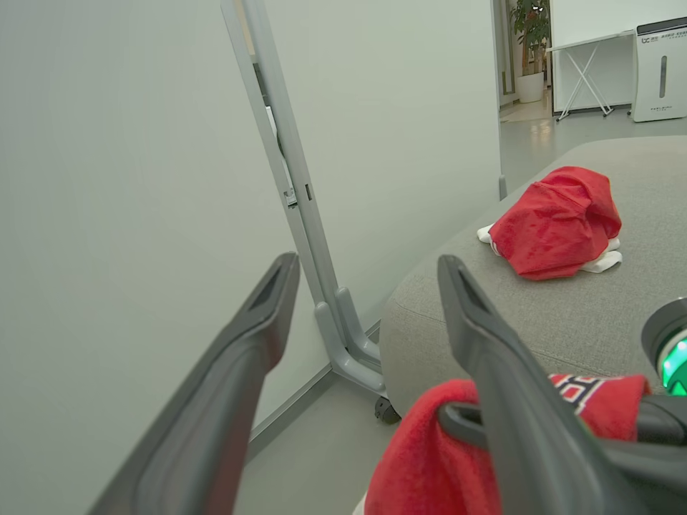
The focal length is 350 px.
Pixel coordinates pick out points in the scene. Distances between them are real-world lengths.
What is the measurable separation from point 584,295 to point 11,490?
2.527 ft

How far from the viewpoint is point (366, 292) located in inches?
34.57

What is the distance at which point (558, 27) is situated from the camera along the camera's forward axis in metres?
2.84

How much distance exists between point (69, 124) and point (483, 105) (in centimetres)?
112.0

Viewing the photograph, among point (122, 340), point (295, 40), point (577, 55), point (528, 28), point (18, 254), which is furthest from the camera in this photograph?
point (528, 28)

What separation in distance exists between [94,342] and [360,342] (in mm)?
517

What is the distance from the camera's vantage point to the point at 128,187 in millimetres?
500

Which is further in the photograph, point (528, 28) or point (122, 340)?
point (528, 28)

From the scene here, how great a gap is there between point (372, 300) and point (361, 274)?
0.08m

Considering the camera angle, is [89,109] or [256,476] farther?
[256,476]

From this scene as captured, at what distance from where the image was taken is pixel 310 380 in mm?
795

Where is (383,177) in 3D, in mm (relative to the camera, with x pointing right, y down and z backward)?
(101, -197, -859)

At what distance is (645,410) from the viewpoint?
10.0cm

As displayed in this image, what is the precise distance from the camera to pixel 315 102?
691 mm

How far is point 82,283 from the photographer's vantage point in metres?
0.48

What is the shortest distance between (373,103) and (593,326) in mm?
637

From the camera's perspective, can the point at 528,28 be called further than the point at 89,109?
Yes

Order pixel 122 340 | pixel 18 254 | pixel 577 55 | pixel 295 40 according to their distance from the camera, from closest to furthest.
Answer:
pixel 18 254, pixel 122 340, pixel 295 40, pixel 577 55

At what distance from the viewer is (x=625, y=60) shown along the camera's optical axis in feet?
8.62

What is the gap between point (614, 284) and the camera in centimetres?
40.8

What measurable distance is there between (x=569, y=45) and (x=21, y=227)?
3.75 meters

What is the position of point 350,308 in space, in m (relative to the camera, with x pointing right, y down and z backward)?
(0.017, 0.119, -0.823)

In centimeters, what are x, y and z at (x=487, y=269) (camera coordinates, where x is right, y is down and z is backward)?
(21.6, 1.8, -51.6)
